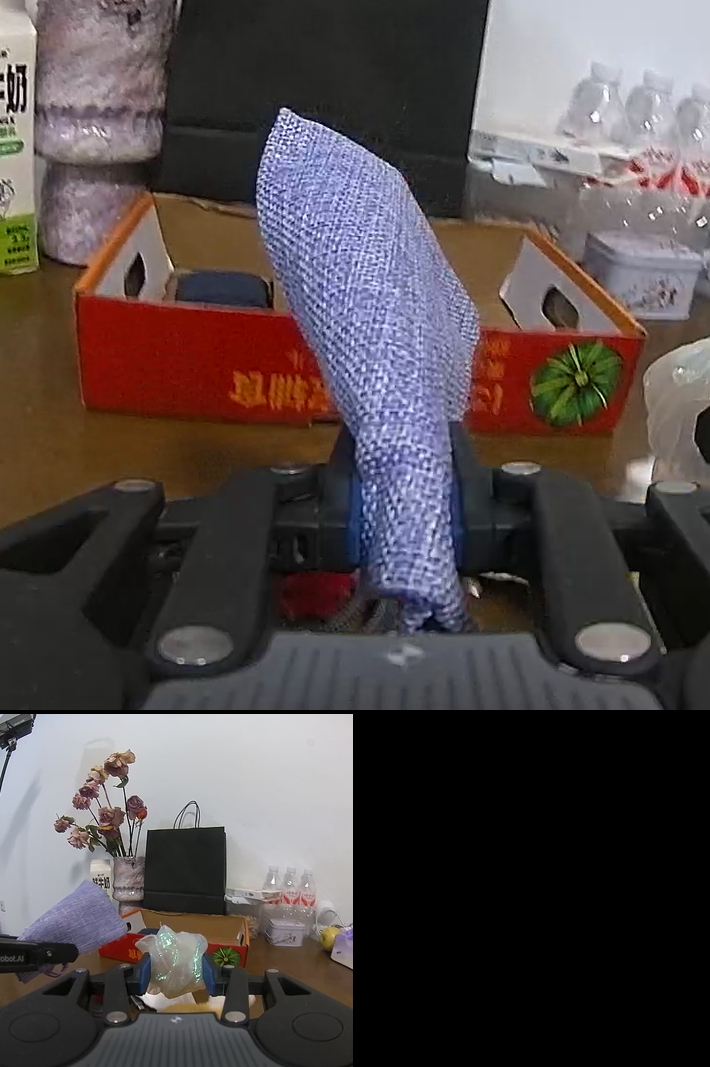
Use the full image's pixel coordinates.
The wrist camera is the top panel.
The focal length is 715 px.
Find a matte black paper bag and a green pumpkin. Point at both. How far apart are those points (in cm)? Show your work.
Matte black paper bag: at (335, 46), depth ≈ 55.8 cm
Green pumpkin: at (576, 384), depth ≈ 41.3 cm
Difference in the image plane ≈ 29.4 cm
Depth difference = 55.8 − 41.3 = 14.5 cm
Straight-line distance = √(difference in the image plane² + depth difference²) = √(29.4² + 14.5²) = 32.8 cm
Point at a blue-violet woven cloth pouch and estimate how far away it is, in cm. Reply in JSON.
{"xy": [373, 333], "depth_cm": 13.1}
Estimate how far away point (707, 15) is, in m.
0.703
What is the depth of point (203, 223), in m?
0.571
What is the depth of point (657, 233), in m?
0.722
